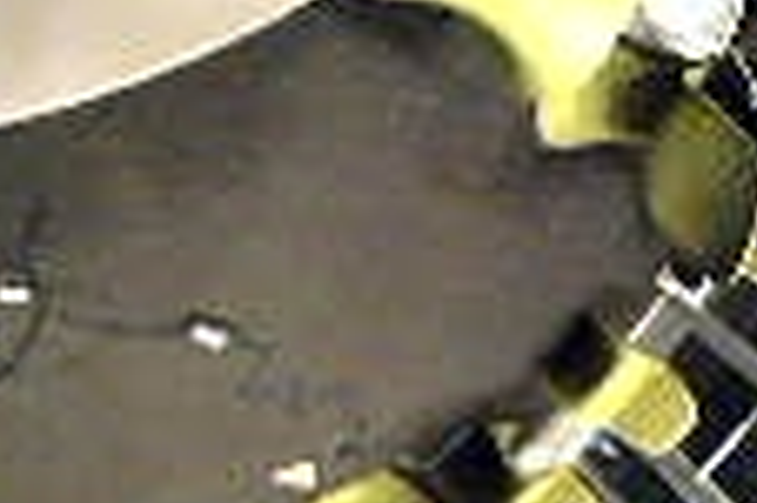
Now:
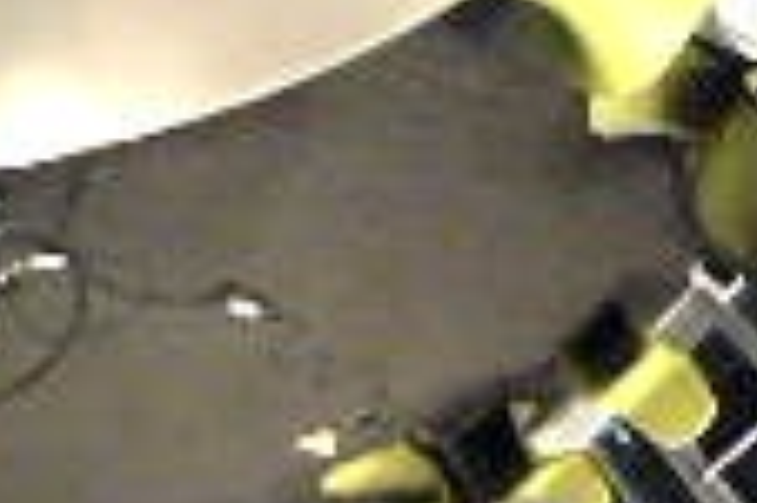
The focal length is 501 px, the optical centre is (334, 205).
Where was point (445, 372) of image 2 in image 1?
[421, 395]
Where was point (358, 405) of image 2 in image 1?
[335, 435]
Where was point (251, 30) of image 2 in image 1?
[160, 13]
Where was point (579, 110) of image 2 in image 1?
[526, 126]
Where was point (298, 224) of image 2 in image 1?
[258, 249]
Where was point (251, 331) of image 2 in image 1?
[218, 361]
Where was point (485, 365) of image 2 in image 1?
[462, 387]
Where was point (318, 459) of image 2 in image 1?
[300, 492]
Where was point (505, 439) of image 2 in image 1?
[489, 460]
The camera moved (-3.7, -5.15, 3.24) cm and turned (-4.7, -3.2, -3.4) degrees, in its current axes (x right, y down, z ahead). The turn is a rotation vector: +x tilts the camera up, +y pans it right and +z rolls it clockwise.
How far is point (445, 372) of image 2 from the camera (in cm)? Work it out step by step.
In image 1: (421, 395)
Lens distortion: too large to triangulate
Estimated depth: about 216.2 cm
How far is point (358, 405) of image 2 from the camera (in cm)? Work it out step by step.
In image 1: (335, 435)
Lens distortion: too large to triangulate
Estimated depth: about 205.7 cm
